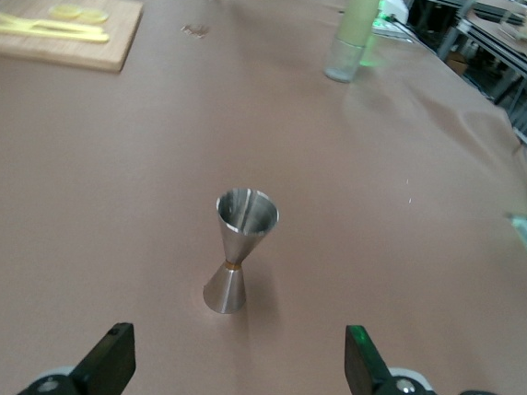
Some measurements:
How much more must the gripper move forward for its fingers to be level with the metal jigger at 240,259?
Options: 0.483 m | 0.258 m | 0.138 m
0.138 m
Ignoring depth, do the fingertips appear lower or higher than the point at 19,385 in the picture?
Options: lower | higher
higher
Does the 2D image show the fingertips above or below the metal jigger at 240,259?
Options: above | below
below
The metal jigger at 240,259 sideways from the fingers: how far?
left: 0.010 m
